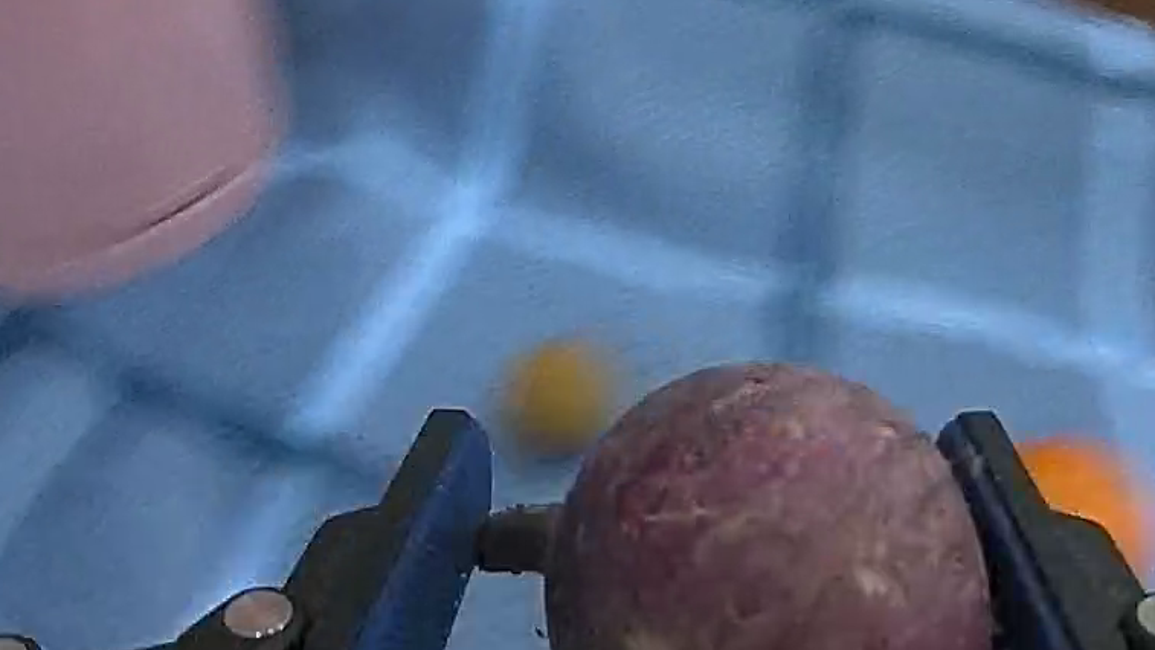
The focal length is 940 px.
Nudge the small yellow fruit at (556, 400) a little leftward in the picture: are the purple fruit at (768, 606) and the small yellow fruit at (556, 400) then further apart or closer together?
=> further apart
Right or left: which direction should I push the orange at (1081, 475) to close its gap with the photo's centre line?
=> left
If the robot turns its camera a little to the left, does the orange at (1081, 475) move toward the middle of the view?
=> no
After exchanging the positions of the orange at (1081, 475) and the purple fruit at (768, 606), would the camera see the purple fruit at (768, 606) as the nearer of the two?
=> no
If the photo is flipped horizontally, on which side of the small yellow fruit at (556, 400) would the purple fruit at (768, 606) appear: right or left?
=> left
